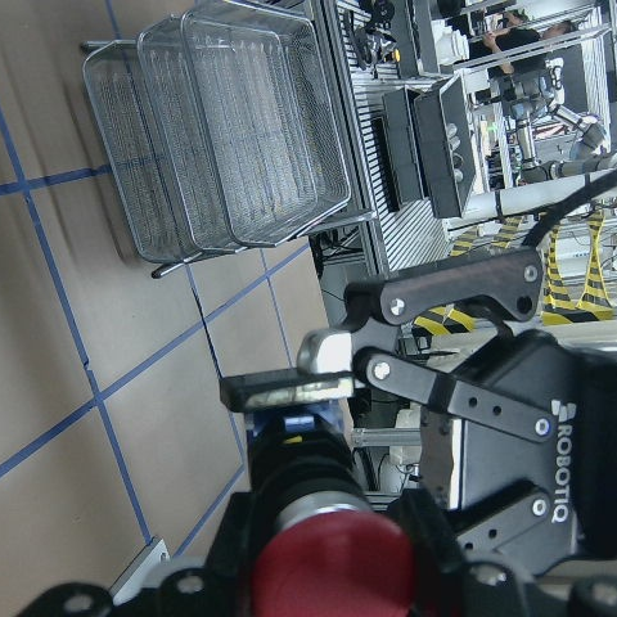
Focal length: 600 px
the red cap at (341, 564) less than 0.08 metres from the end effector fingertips yes
